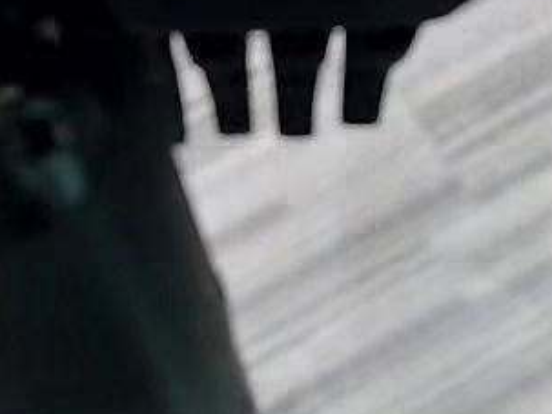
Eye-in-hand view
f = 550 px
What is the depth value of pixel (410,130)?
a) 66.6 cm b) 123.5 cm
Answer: a) 66.6 cm
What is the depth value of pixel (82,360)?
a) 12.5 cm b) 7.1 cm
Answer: b) 7.1 cm
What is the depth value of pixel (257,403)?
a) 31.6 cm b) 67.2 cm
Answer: b) 67.2 cm
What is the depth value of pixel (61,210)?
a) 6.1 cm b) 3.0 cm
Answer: a) 6.1 cm
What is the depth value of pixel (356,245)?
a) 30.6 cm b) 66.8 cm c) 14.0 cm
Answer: b) 66.8 cm
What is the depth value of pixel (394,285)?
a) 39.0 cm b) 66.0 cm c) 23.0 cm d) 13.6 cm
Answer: b) 66.0 cm
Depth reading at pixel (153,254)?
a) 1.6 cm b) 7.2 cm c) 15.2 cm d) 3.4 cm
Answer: b) 7.2 cm
